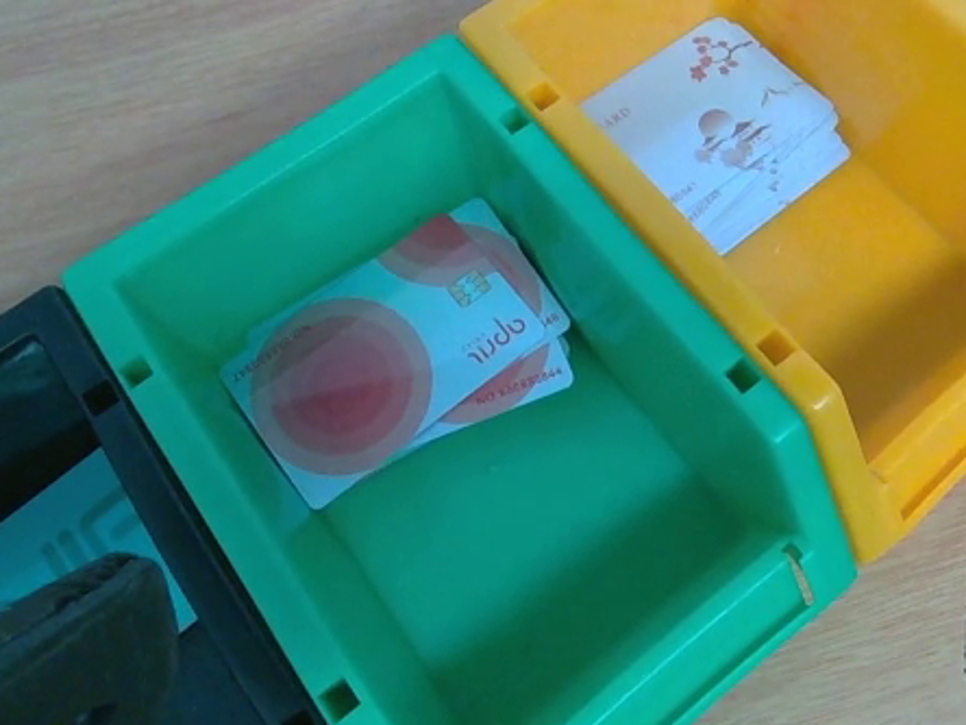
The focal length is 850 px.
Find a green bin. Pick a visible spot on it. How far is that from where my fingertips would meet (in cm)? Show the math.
Where the fingertips would meet: pixel (568, 604), depth ≈ 9.5 cm
Green bin: pixel (514, 612), depth ≈ 25.2 cm
Ahead = object depth - fingertip depth = 25.2 - 9.5 = 15.7 cm
Right of the fingertips ≈ -1.5 cm
Down from the fingertips ≈ 5.8 cm
Total distance = sqrt(ahead^2 + right^2 + down^2) = sqrt(15.7^2 + (-1.5)^2 + 5.8^2) = 16.8 cm
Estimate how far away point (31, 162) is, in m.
0.311
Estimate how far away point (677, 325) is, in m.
0.204
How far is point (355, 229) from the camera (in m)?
0.256
